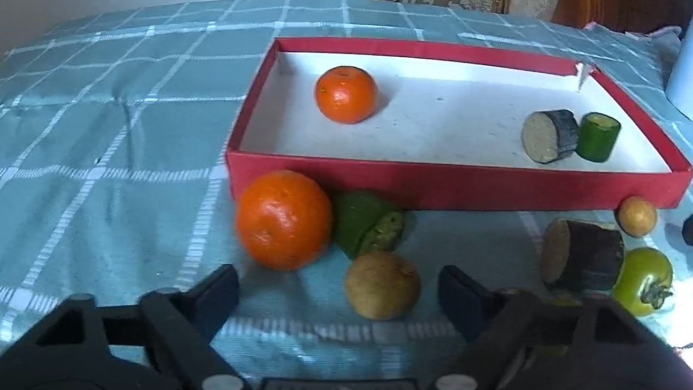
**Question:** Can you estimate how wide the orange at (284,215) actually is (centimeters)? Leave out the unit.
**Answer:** 4.1

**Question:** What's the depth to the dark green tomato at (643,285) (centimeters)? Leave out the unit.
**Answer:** 14.0

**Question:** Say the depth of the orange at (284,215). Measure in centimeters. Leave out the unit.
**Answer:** 15.9

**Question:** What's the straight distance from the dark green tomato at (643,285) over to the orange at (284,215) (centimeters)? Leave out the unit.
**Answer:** 16.8

